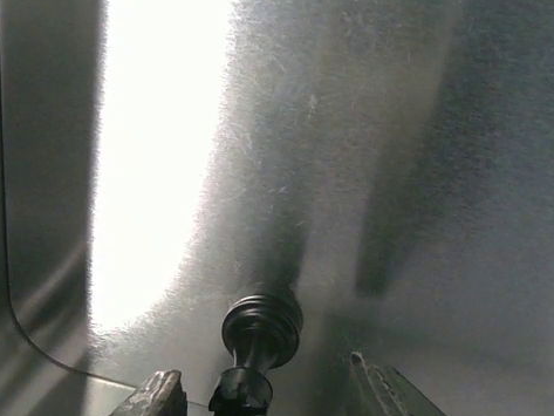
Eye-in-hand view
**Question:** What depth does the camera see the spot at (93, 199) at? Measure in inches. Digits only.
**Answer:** 4.4

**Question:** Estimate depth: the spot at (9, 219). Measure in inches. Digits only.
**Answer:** 4.6

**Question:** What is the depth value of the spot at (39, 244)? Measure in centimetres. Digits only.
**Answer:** 11.8

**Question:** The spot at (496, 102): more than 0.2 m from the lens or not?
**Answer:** no

